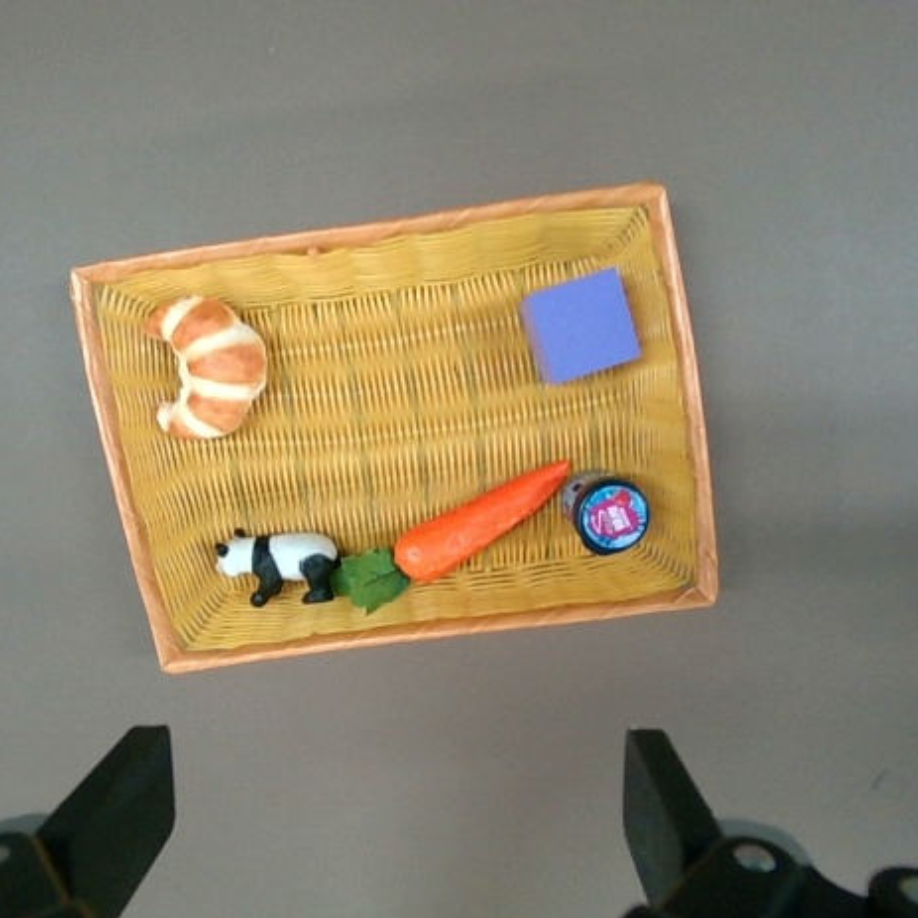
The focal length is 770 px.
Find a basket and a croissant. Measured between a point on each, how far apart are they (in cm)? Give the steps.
Basket: pixel (403, 405), depth ~ 56.9 cm
Croissant: pixel (223, 355), depth ~ 52.0 cm
Offset across the image ~ 12.3 cm
Depth offset = 56.9 - 52.0 = 4.9 cm
Straight-line distance = sqrt(offset across the image**2 + depth offset**2) = sqrt(12.3**2 + 4.9**2) = 13.2 cm
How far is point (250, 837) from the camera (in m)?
0.623
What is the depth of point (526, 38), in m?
0.538
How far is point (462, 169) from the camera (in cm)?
55.1
